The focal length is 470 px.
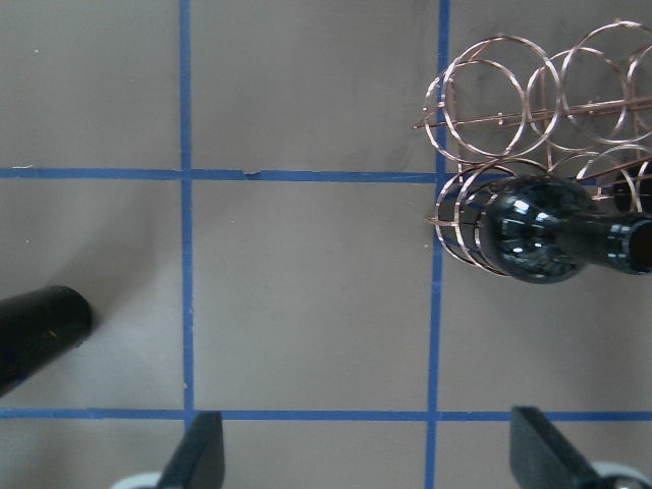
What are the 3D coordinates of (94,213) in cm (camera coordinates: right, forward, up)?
(-22.7, 44.9, 2.7)

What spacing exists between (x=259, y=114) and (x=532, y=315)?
1.082 feet

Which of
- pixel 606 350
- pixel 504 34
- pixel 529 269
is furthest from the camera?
pixel 606 350

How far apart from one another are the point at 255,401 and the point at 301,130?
270mm

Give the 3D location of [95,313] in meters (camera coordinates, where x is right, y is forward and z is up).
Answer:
(-0.231, 0.458, -0.070)

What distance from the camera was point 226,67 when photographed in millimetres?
439

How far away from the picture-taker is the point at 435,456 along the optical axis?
1.566 feet

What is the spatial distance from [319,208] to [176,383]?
224mm

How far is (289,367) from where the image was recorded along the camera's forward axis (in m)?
0.466

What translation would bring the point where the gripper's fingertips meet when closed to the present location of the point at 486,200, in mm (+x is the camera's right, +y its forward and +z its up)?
(98, 172, 89)

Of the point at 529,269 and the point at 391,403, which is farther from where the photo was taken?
the point at 391,403

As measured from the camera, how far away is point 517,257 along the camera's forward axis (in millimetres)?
294

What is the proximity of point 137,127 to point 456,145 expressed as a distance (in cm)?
30.3

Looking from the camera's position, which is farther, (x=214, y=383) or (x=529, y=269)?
(x=214, y=383)

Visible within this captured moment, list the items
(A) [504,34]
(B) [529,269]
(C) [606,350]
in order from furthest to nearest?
(C) [606,350] > (A) [504,34] > (B) [529,269]

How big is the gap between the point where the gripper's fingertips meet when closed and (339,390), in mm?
322

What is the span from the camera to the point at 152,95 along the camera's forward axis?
440mm

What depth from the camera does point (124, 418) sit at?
0.468 meters

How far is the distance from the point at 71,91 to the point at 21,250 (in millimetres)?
159

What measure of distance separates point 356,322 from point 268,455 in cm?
16.3

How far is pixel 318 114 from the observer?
44.4 cm

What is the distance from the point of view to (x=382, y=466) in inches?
18.78

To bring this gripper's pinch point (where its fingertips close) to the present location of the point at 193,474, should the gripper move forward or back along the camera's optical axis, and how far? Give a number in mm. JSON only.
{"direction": "back", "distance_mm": 47}

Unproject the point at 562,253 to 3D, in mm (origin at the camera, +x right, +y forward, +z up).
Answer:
(134, 273, -7)

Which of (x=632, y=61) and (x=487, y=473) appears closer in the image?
(x=632, y=61)

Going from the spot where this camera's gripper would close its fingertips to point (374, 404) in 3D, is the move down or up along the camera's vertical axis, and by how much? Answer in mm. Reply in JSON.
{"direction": "down", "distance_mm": 104}

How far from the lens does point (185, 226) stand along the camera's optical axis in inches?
17.78
